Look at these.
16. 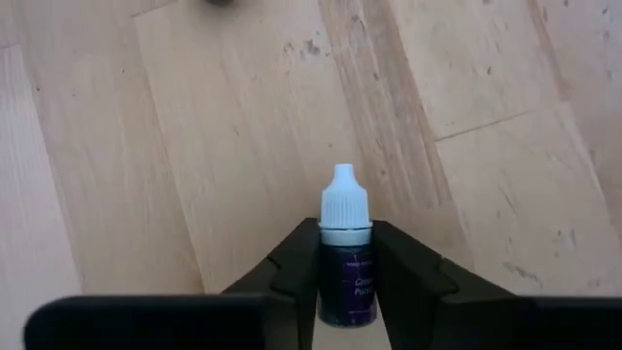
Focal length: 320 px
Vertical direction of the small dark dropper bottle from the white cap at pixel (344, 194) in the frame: down
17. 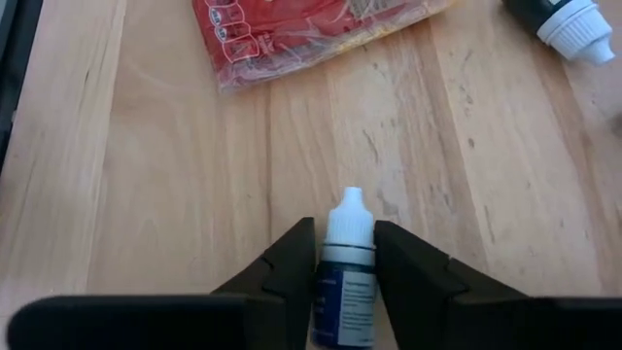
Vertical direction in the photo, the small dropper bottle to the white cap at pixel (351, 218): up.
